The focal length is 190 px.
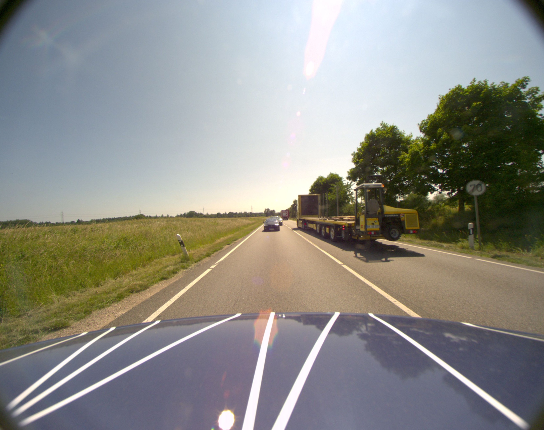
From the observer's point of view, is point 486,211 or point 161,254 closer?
point 161,254

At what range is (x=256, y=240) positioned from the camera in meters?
13.5

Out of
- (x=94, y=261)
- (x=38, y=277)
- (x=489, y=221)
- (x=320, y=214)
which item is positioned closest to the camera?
(x=38, y=277)

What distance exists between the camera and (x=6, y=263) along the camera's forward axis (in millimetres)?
5768

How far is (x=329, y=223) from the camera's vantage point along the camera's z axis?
1087cm

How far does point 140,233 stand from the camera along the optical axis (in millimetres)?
10981

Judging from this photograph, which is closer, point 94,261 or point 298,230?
point 94,261

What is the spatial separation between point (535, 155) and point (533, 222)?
449 cm

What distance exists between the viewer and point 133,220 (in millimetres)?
28469

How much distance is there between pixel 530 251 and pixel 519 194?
12.9 feet

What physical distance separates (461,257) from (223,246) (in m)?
10.4

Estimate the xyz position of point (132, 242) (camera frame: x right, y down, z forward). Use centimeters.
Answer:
(-684, 124, 931)

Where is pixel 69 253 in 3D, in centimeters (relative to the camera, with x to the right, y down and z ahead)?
(-733, 130, 689)

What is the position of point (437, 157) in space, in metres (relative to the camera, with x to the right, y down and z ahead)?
(11.82, -4.30, 13.75)

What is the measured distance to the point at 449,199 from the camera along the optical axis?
14222mm

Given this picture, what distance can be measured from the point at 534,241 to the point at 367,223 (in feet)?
23.1

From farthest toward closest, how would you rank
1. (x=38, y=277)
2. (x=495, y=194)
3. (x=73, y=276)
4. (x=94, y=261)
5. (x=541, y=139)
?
1. (x=541, y=139)
2. (x=495, y=194)
3. (x=94, y=261)
4. (x=73, y=276)
5. (x=38, y=277)

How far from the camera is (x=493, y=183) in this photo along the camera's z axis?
11.1m

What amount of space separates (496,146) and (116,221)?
4005 cm

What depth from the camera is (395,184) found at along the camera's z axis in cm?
618

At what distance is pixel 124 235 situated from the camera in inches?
356

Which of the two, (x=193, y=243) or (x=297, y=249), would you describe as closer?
(x=297, y=249)

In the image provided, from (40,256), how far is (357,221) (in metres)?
11.5
